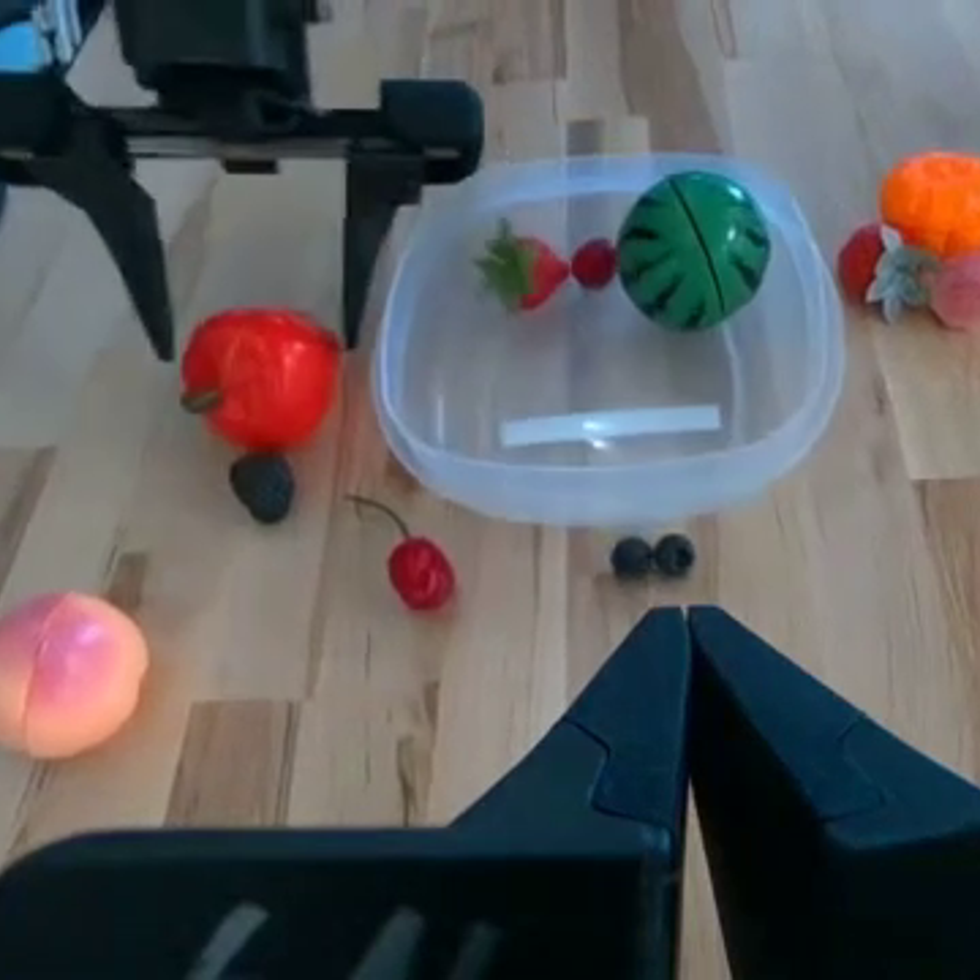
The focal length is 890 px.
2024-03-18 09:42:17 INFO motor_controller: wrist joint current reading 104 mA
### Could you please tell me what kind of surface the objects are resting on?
They are resting on a light wooden surface with visible planks.

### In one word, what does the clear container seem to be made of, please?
Plastic

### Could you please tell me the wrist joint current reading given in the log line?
104 mA

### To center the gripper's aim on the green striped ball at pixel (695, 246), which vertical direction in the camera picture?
Up.

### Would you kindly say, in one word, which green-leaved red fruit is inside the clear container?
Strawberry

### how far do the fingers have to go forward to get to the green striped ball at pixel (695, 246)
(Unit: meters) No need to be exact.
Approx. 0.25 m.

